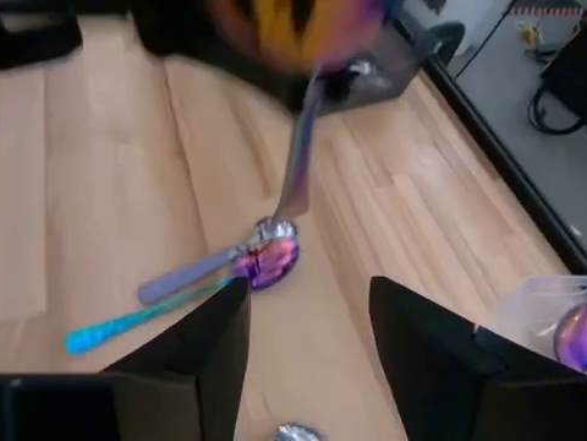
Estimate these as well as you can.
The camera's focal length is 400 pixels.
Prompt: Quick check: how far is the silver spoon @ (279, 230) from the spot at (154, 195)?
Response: That's roughly 129 millimetres.

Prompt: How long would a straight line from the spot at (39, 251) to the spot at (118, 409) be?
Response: approx 362 millimetres

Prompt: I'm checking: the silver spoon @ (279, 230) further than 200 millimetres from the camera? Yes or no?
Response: Yes.

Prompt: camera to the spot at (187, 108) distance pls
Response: Depth: 465 millimetres.

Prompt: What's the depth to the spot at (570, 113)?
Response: About 2165 millimetres.

